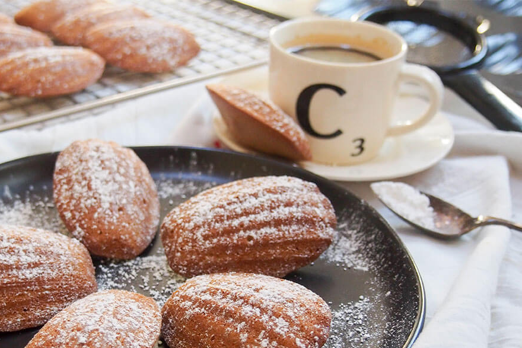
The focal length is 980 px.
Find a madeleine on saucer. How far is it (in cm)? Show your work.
Pixel: (259, 123)
Endpoints: (207, 86), (310, 157)
Apparent span = √((310 − 207)² + (157 − 86)²) = 125 px
Physical span ≈ 7.0 cm
Distance from the camera = focal length × physical span / apparent span = 980 × 7.0 / 125 = 54.9 cm
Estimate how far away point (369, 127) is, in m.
0.561
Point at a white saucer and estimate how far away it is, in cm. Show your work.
Pixel: (389, 155)
Endpoints: (216, 113), (445, 155)
Apparent span = √((445 − 216)² + (155 − 113)²) = 233 px
Physical span ≈ 13.8 cm
Distance from the camera = focal length × physical span / apparent span = 980 × 13.8 / 233 = 58.0 cm
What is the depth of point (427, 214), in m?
0.523
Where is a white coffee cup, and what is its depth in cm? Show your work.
Pixel: (345, 85)
Endpoints: (271, 45), (422, 125)
Apparent span = √((422 − 271)² + (125 − 45)²) = 171 px
Physical span ≈ 9.9 cm
Distance from the camera = focal length × physical span / apparent span = 980 × 9.9 / 171 = 56.7 cm
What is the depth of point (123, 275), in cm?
47.4
